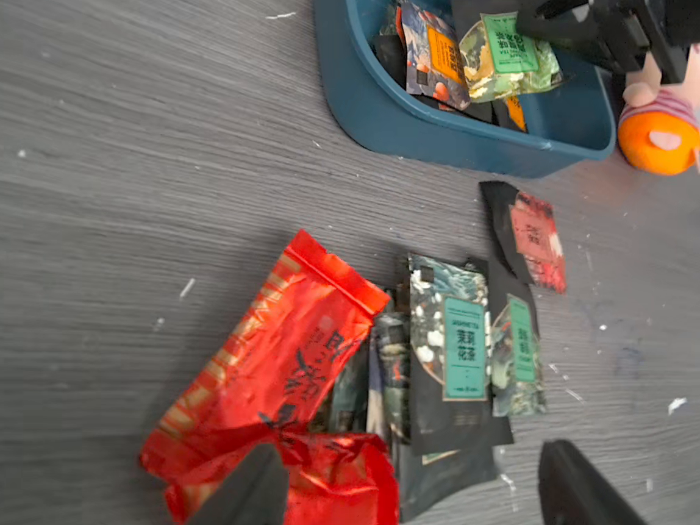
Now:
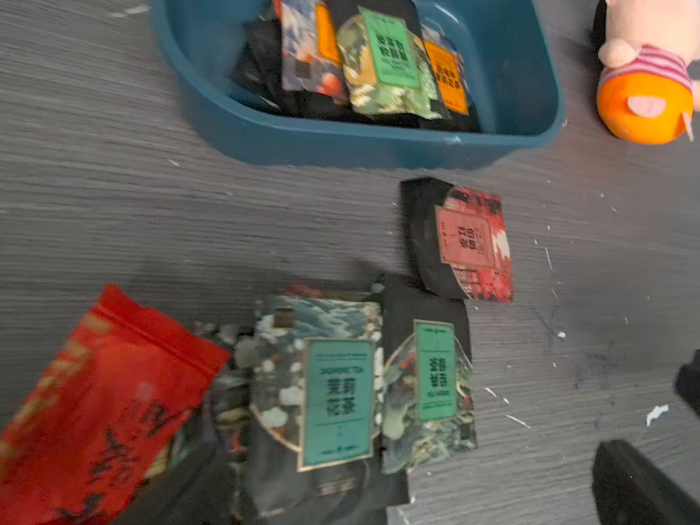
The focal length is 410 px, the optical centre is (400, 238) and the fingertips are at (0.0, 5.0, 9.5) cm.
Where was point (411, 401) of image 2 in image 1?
[510, 360]
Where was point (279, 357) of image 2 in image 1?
[426, 305]
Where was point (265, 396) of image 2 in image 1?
[418, 335]
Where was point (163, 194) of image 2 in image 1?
[310, 169]
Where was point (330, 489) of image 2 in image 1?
[461, 421]
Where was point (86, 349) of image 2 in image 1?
[284, 282]
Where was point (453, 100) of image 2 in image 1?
[517, 117]
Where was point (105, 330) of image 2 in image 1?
[296, 268]
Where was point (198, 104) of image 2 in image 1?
[360, 87]
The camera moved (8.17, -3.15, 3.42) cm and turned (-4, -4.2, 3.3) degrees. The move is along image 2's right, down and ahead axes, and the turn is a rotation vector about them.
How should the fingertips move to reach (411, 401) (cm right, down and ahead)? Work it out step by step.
Match in image 1: (510, 360)
Lens distortion: small
With the camera's turn undone = (510, 360) rotated by (4, 4.2, -3.3) degrees = (547, 324)
Parallax in x = 547 − 411 = 136 px
Pixels from centre = 547 − 400 = 147 px
Depth = (focal length × move right − pixels from centre × move ahead) / parallax = (410 × 8.17 − 147 × 3.42) / 136 = (3349.7 − 502.74) / 136 = 2846.96 / 136 = 20.9 cm
Right of the camera ≈ 0.5 cm
Down from the camera ≈ 7.8 cm
From the fingertips = (right, down, depth) − fingertips = (0.5, 7.8, 20.9) − (0.0, 5.0, 9.5) = (0.5, 2.8, 11.4) cm
Would the fingertips close on that exact spot? no
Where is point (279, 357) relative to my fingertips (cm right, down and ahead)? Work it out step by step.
Match in image 1: (426, 305)
Lens distortion: small
With the camera's turn undone = (426, 305) rotated by (4, 4.2, -3.3) degrees = (459, 274)
Parallax in x = 459 − 279 = 180 px
Pixels from centre = 459 − 400 = 59 px
Depth = (focal length × move right − pixels from centre × move ahead) / parallax = (410 × 8.17 − 59 × 3.42) / 180 = (3349.7 − 201.78) / 180 = 3147.92 / 180 = 17.5 cm
Right of the camera ≈ -5.2 cm
Down from the camera ≈ 4.8 cm
From the fingertips = (right, down, depth) − fingertips = (-5.2, 4.8, 17.5) − (0.0, 5.0, 9.5) = (-5.2, -0.2, 8.0) cm
Would the fingertips close on that exact spot? no
